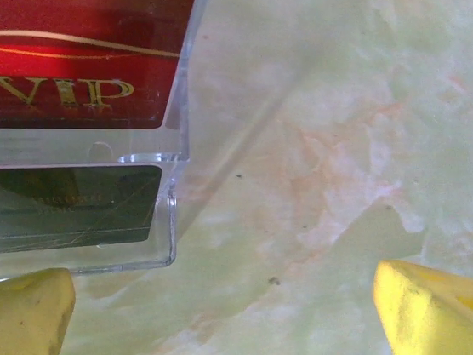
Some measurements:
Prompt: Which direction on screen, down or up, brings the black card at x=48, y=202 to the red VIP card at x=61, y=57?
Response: up

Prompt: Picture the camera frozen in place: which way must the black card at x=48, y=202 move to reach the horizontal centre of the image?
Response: right

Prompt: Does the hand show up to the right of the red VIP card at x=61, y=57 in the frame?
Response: yes

